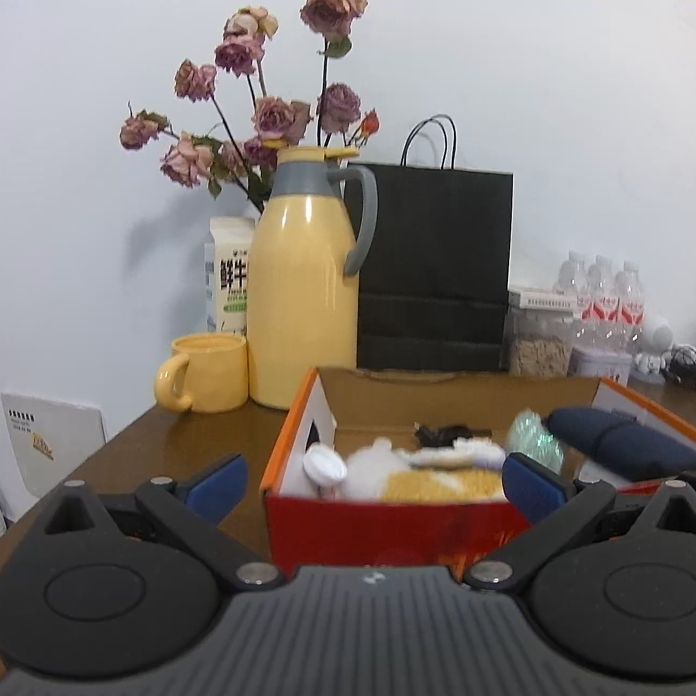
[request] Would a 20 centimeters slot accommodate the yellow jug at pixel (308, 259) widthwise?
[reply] Yes.
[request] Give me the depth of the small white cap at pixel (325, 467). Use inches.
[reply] 9.9 inches.
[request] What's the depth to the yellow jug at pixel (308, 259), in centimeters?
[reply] 43.2 centimeters.
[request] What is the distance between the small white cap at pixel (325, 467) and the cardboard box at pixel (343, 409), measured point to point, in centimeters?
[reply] 16.0 centimeters.
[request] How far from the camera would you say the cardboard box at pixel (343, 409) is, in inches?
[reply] 16.1 inches.
